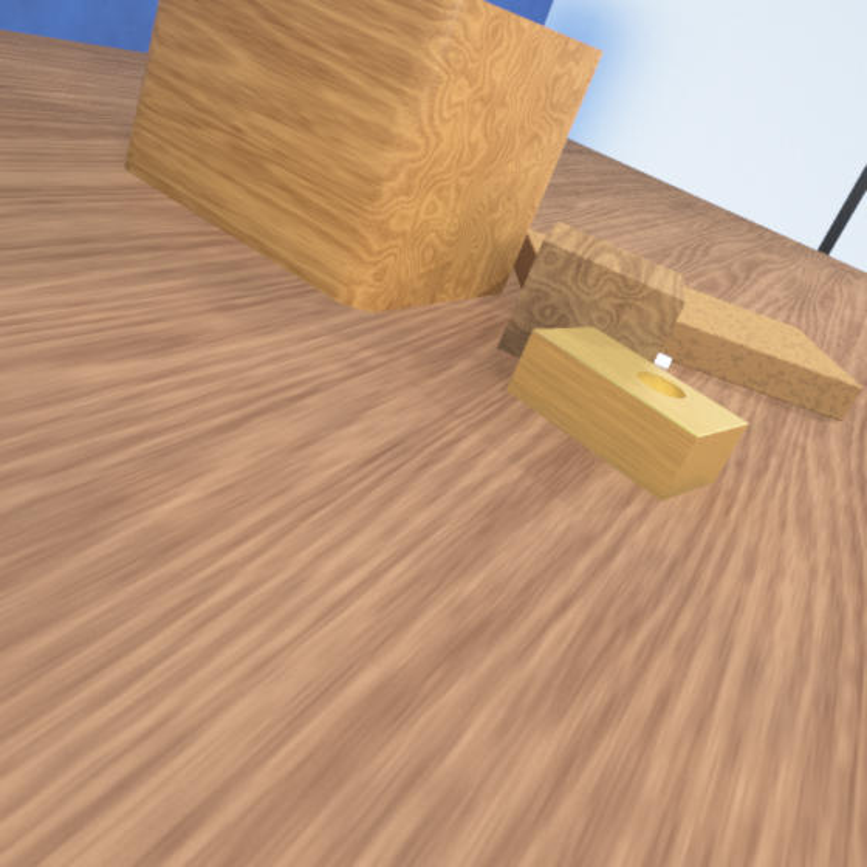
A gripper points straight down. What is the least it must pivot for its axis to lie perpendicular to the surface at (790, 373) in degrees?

90

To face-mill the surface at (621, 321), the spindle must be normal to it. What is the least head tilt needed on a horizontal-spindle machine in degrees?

0

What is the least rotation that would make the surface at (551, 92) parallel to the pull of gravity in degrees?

0

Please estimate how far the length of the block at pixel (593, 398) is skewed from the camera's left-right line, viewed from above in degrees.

44

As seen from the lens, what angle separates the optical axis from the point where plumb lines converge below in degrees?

65

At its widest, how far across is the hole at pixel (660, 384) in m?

0.023

